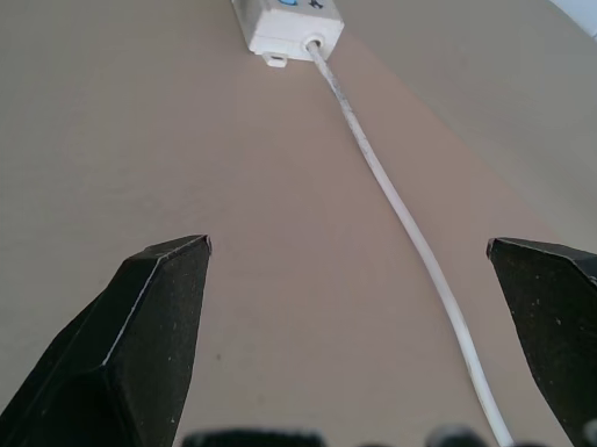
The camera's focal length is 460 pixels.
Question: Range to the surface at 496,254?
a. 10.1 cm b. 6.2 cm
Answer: a

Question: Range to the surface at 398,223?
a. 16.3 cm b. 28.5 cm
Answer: b

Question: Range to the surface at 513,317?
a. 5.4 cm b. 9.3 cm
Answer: b

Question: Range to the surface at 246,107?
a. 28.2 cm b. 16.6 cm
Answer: a

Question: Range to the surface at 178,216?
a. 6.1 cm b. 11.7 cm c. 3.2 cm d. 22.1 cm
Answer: d

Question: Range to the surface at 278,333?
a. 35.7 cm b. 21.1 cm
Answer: b

